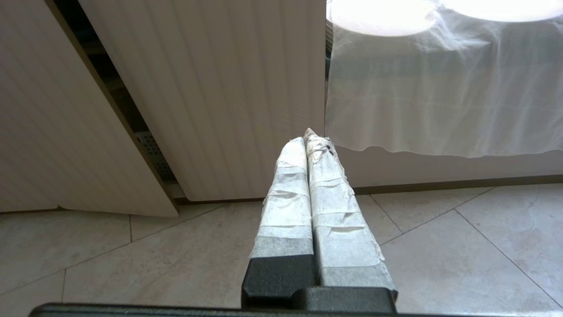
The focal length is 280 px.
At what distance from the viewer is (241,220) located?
33.52 inches

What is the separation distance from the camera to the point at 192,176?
0.787 metres

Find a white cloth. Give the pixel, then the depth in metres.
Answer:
(440, 96), 0.607 metres

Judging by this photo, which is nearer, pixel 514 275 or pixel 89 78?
pixel 89 78

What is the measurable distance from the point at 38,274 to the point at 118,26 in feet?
2.483

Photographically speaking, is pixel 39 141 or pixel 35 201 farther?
pixel 35 201

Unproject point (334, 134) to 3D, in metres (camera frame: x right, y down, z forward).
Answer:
(0.124, -0.058, 0.680)

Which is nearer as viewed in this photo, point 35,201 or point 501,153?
point 501,153

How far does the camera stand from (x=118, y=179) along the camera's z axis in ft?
2.609

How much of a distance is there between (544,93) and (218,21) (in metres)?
0.698

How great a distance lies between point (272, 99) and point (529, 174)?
790mm

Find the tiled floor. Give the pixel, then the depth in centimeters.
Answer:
[176, 255], 79.6 centimeters

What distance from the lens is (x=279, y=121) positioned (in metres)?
0.648

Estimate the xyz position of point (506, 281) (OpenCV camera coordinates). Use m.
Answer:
(0.535, 0.295, 0.665)

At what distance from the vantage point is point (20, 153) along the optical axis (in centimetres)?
71.9

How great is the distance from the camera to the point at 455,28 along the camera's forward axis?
57.6 centimetres

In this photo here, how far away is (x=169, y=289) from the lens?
0.732 metres

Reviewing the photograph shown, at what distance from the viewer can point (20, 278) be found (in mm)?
789

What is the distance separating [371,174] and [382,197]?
10.0 cm
